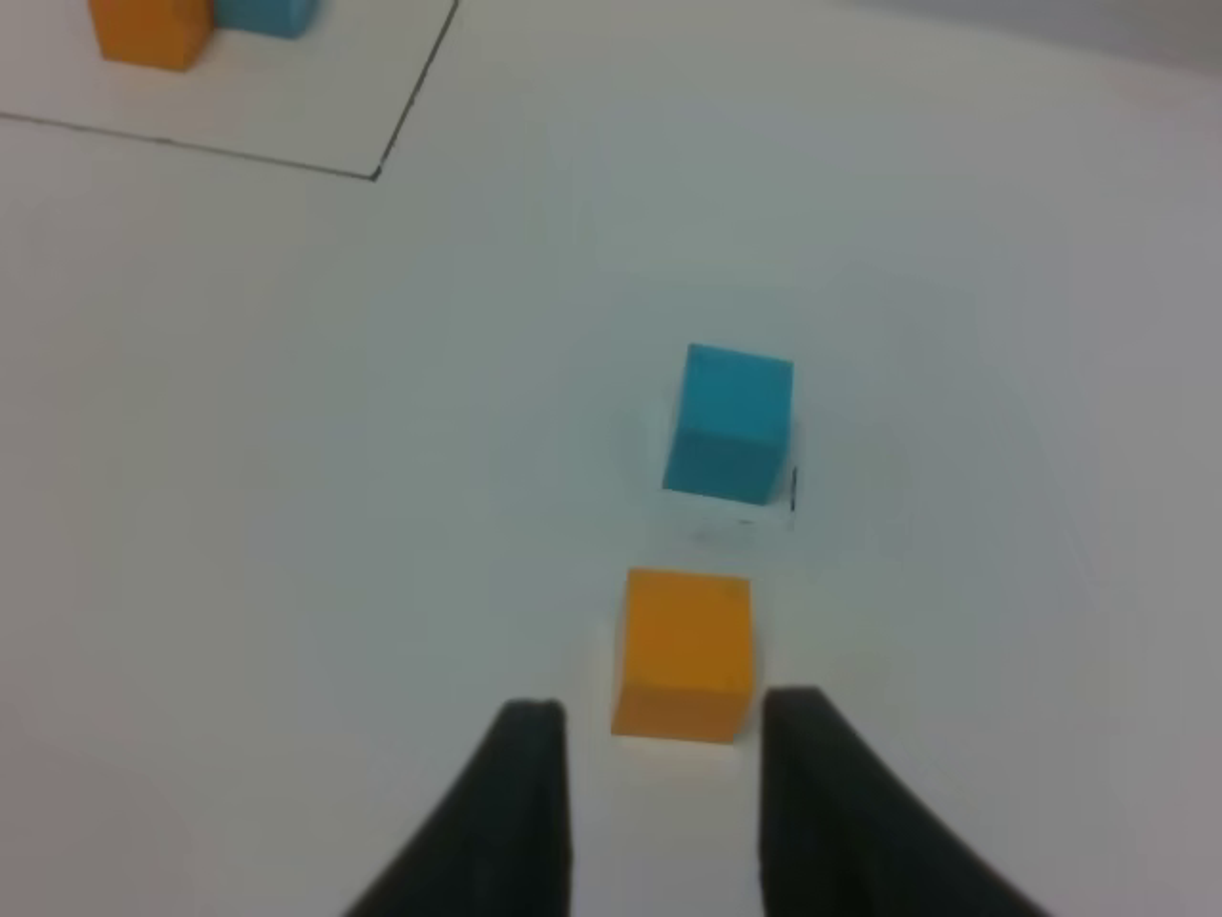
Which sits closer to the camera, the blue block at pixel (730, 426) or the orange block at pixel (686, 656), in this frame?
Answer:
orange block
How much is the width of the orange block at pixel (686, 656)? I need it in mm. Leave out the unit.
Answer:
41
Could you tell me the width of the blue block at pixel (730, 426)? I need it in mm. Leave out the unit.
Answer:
41
